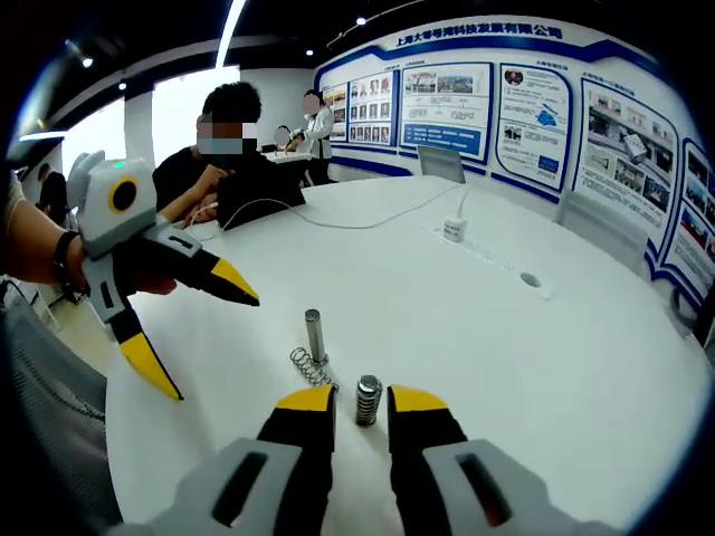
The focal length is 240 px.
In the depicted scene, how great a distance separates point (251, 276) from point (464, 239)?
385 mm

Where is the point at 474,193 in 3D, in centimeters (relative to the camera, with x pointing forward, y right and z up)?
(81.0, 44.0, 32.4)

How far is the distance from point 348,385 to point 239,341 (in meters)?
0.120

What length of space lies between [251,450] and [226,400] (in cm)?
14.7

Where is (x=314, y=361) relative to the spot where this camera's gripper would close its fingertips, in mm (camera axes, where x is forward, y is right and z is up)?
(71, -46, -14)

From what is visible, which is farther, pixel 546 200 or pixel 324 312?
pixel 546 200

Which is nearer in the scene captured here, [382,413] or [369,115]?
[382,413]

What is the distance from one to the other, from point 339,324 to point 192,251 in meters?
0.159

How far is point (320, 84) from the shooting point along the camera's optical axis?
3355mm

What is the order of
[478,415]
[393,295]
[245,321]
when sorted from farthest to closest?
[393,295], [245,321], [478,415]

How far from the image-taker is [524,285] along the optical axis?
0.306 meters

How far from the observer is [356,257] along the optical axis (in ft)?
1.167

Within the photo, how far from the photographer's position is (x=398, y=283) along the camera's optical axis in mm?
303

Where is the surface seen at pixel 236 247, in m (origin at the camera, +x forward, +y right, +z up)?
(0.382, -0.229, 0.052)

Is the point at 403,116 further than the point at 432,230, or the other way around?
the point at 403,116

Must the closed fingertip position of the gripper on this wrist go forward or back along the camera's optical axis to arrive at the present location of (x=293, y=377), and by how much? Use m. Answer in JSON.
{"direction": "forward", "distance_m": 0.058}

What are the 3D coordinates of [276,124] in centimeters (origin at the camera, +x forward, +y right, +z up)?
(357.8, -162.8, 288.0)

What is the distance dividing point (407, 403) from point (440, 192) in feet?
2.609

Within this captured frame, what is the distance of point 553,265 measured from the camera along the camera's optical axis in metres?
0.370

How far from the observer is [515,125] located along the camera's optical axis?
1376 mm

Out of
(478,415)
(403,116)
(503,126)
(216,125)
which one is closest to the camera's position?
(478,415)

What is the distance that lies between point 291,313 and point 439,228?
35.7 centimetres

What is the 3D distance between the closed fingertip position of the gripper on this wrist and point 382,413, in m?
0.057

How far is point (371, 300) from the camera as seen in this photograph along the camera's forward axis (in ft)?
0.898

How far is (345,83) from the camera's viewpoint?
282.4 centimetres

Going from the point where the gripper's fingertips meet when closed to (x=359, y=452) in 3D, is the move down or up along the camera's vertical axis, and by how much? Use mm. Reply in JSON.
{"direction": "down", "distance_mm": 63}

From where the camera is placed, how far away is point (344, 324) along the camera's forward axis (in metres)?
0.240
